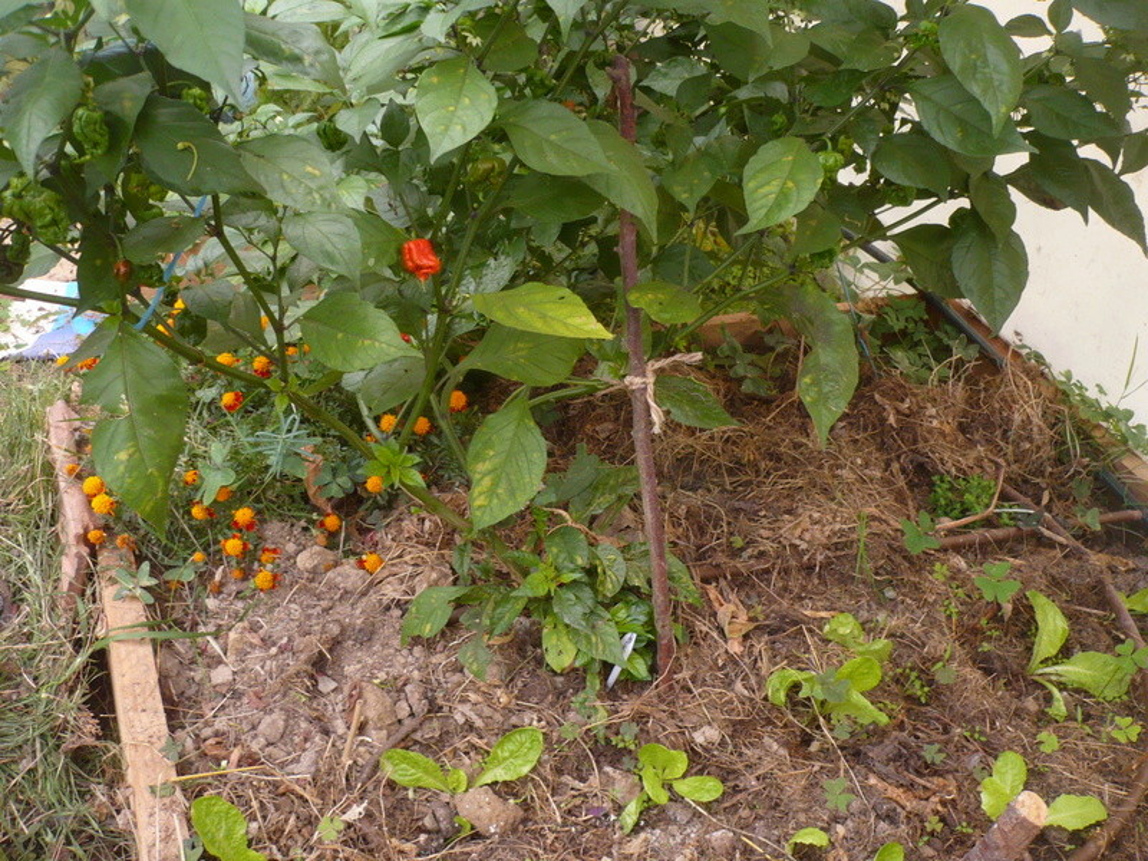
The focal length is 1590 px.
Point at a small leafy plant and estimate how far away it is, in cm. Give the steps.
Position in the image: (659, 778)
Edges: (619, 817), (716, 778)
Apparent span = sqrt((716 - 619)^2 + (817 - 778)^2) = 105 px
Actual span: about 10.4 cm
Depth = focal length * actual span / apparent span = 1590 * 10.4 / 105 = 157.5 cm
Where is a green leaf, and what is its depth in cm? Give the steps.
Position in the image: (138, 422)
Edges: (131, 329), (145, 520)
Apparent span = sqrt((145 - 131)^2 + (520 - 329)^2) = 192 px
Actual span: about 16.3 cm
Depth = focal length * actual span / apparent span = 1590 * 16.3 / 192 = 135.0 cm
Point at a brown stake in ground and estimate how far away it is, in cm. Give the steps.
Position in the image: (640, 386)
Edges: (619, 55), (662, 683)
Apparent span = sqrt((662 - 619)^2 + (683 - 55)^2) = 629 px
Actual span: about 61.8 cm
Depth = focal length * actual span / apparent span = 1590 * 61.8 / 629 = 156.2 cm
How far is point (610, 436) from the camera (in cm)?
198.3
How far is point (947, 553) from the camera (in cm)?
185.0
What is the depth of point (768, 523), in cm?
186.0
